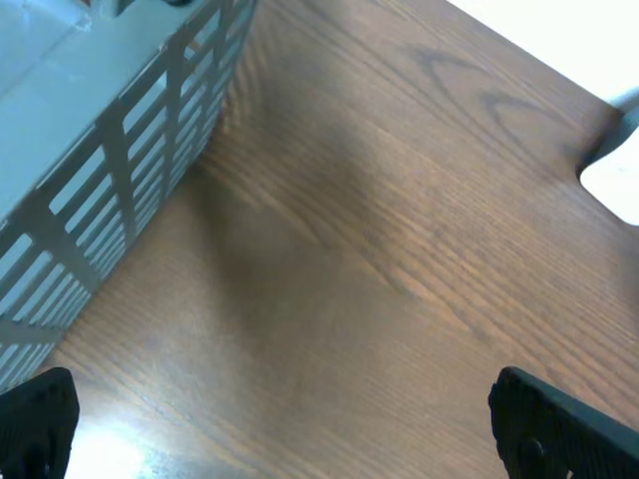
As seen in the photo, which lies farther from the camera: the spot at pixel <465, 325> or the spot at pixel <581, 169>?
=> the spot at pixel <581, 169>
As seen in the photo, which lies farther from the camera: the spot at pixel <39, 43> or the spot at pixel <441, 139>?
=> the spot at pixel <441, 139>
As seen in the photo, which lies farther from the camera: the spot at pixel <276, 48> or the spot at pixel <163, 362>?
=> the spot at pixel <276, 48>
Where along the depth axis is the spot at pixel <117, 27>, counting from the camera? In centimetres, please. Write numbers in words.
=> twelve centimetres
